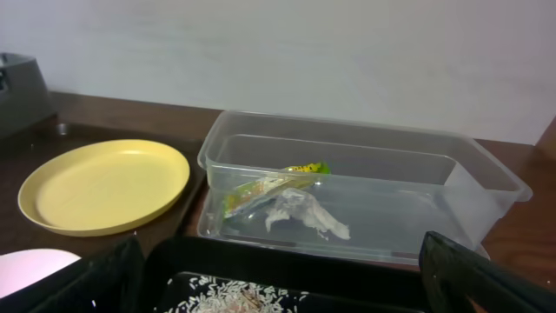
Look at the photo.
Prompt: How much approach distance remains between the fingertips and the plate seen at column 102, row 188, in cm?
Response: approximately 23.2 centimeters

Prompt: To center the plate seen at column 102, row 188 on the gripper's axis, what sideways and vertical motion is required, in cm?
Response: left by 22.0 centimeters, down by 11.4 centimeters

